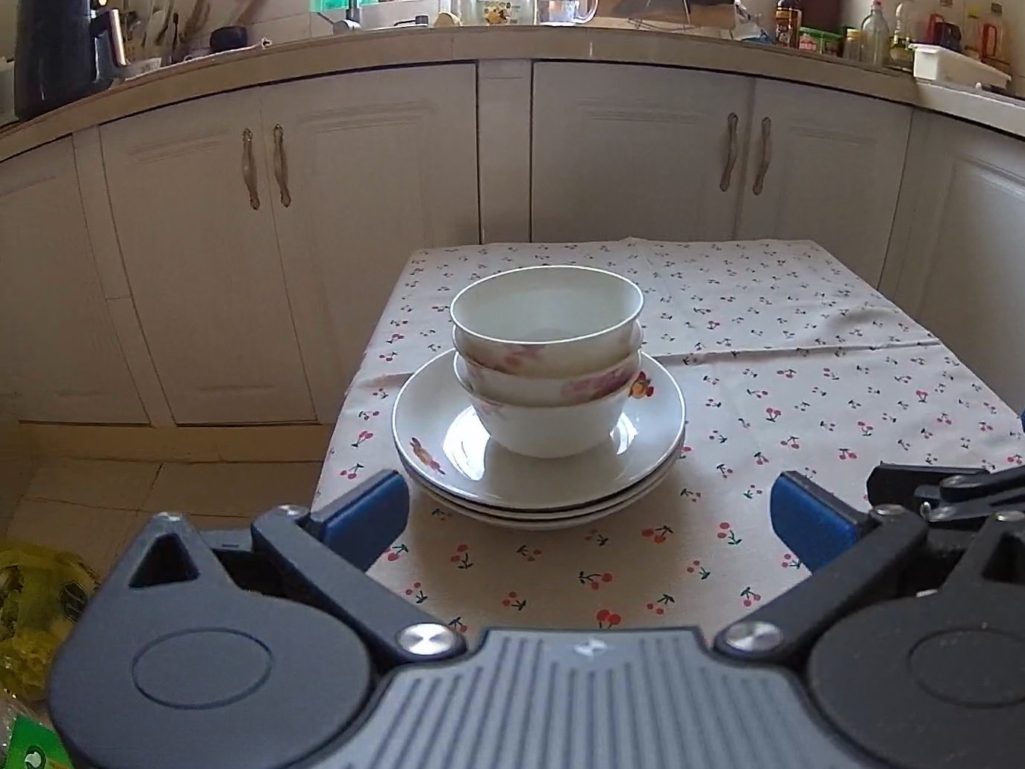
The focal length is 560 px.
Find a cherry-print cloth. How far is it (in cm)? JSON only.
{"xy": [793, 363], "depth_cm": 47.2}
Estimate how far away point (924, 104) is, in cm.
83.9
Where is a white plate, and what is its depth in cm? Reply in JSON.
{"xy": [440, 437], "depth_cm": 34.3}
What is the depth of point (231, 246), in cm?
84.4
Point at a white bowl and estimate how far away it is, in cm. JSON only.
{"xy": [565, 430], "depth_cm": 30.1}
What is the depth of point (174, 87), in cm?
65.1
